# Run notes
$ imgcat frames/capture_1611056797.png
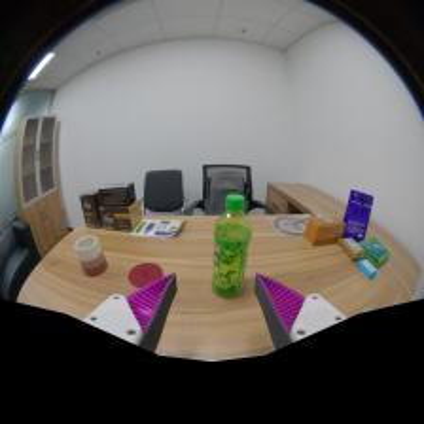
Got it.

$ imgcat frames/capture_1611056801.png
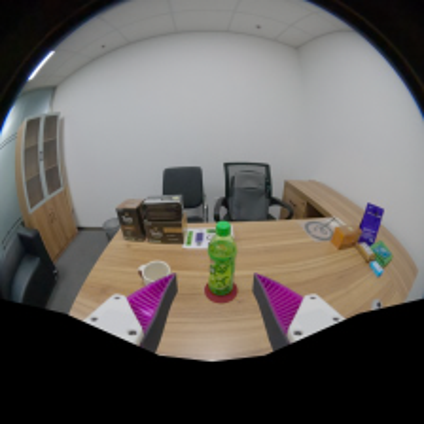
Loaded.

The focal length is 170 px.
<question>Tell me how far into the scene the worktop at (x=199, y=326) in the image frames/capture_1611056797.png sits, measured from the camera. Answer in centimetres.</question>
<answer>23.4</answer>
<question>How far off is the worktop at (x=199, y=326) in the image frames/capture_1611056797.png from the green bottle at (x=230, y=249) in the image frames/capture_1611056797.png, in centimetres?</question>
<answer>15.0</answer>
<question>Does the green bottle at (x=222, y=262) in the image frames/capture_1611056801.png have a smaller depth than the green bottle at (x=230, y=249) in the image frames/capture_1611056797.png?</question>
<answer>no</answer>
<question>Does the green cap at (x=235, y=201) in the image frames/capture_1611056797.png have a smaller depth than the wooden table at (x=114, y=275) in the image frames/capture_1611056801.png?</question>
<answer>yes</answer>
